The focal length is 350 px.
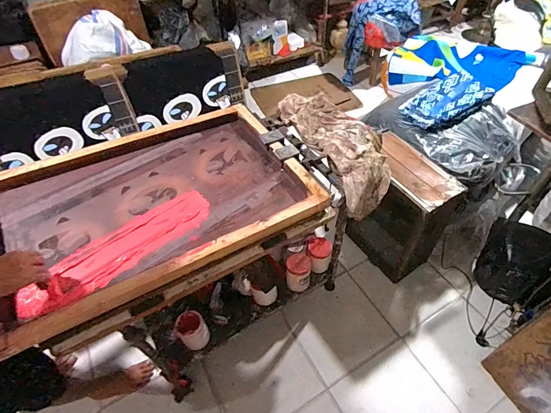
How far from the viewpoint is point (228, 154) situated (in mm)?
1218

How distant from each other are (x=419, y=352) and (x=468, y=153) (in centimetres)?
90.5

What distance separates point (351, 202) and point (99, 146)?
34.13 inches

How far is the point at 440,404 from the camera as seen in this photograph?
53.61 inches

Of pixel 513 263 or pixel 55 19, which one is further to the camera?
pixel 55 19

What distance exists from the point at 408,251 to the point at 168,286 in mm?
1113

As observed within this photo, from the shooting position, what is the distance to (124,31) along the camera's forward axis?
2154 millimetres

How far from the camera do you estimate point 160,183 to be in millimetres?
1138

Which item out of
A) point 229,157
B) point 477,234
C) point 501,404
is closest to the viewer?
point 229,157

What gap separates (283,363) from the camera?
1.501 m

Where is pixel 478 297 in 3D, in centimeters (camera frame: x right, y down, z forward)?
(100.1, 45.0, 163.2)

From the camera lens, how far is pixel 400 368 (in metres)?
1.457

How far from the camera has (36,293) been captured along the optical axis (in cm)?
89.3

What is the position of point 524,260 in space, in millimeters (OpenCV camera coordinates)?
(1041, 225, 1372)

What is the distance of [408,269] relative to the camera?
1.644 metres

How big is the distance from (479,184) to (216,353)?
1.376 meters

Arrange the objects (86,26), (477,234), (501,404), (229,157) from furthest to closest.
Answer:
(86,26) → (477,234) → (501,404) → (229,157)

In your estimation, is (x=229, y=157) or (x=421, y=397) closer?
(x=229, y=157)

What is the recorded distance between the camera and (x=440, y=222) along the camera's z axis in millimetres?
1488

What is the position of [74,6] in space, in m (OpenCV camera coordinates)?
(-1.246, -1.246, 2.251)

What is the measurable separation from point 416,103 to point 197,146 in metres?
1.074

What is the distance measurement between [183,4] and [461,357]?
2624 mm

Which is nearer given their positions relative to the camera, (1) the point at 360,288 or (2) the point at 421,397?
(2) the point at 421,397
